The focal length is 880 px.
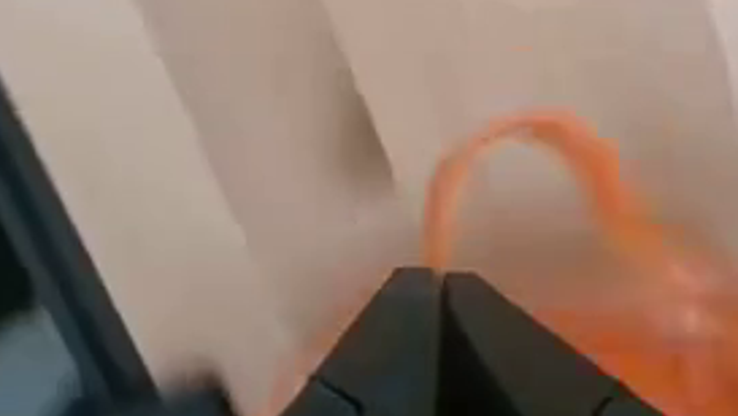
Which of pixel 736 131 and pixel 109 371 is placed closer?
pixel 736 131

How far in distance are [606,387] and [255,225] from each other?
0.18m

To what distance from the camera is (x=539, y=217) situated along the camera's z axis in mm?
246

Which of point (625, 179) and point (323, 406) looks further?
point (625, 179)

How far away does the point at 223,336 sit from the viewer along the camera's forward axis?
261 mm

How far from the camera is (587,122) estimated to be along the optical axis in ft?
0.78

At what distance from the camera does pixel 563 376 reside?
0.255 ft

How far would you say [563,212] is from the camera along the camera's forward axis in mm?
245

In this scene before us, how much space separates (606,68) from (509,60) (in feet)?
0.09

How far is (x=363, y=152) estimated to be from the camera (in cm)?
24.2

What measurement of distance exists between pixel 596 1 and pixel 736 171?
2.42 inches

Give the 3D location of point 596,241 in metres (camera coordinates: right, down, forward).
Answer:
(0.064, 0.009, 0.247)

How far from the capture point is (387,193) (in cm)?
24.5

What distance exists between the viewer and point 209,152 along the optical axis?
243mm

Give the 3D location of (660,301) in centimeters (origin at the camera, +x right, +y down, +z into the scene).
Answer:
(8.2, 2.6, 24.9)

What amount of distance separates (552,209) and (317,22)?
3.25 inches

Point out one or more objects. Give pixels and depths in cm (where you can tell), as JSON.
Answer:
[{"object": "orange rubber band", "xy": [536, 176]}, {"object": "orange basket", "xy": [725, 371], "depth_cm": 24.4}]

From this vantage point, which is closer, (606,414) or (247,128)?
(606,414)
